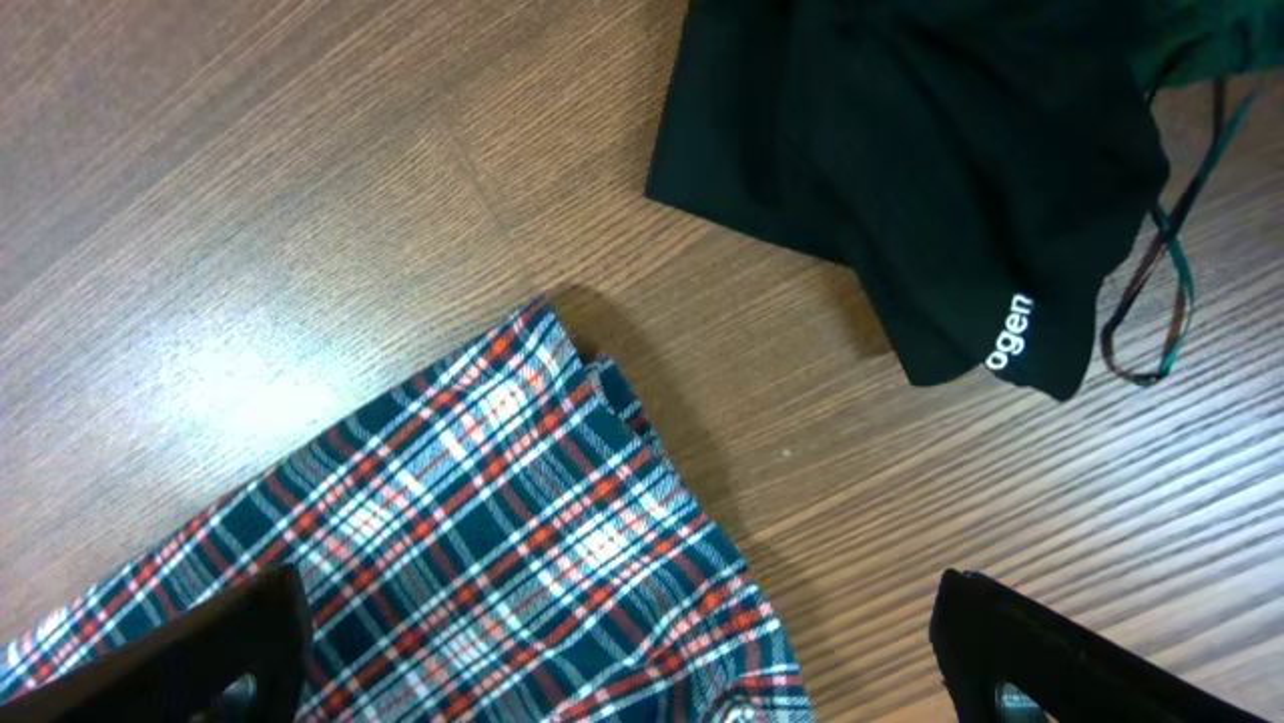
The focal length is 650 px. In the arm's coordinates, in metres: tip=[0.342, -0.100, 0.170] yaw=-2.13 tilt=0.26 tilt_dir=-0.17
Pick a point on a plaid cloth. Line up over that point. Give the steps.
Plaid cloth: at (532, 591)
Spot straight below the gripper: (681, 361)
Offset right in the image ≈ -0.063 m
Offset up in the image ≈ -0.102 m
Image right, in the arm's axes = (cos(yaw), sin(yaw)) = (cos(-2.13), sin(-2.13)) = (-0.531, -0.848)
Image up, in the arm's axes = (-sin(yaw), cos(yaw)) = (0.848, -0.531)
Move = offset right · image right + offset up · image up = -0.063 · (-0.531, -0.848) + (-0.102) · (0.848, -0.531) = (-0.053, 0.108) m
Goal = tip + move = (0.342, -0.100) + (-0.053, 0.108) = (0.289, 0.008) m
Length of the move = √((-0.053)² + 0.108²) = 0.120 m
Lined up before the move (within 0.02 m)? 0.120 ≥ 0.02, so no
